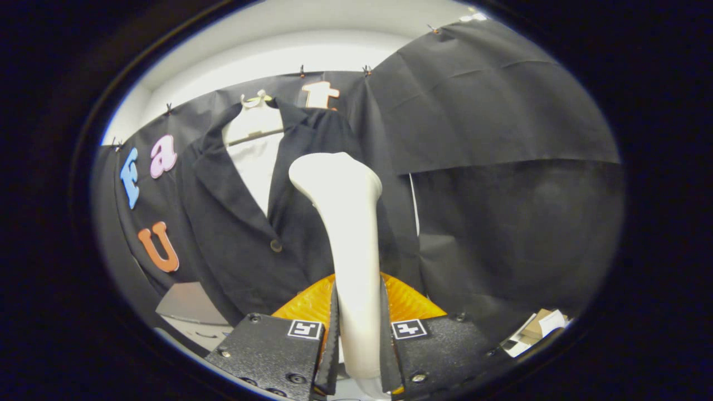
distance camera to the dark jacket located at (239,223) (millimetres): 257
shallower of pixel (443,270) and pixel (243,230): pixel (243,230)
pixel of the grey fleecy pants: no grey fleecy pants visible
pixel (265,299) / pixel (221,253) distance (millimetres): 131
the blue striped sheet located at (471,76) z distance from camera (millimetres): can't see any blue striped sheet
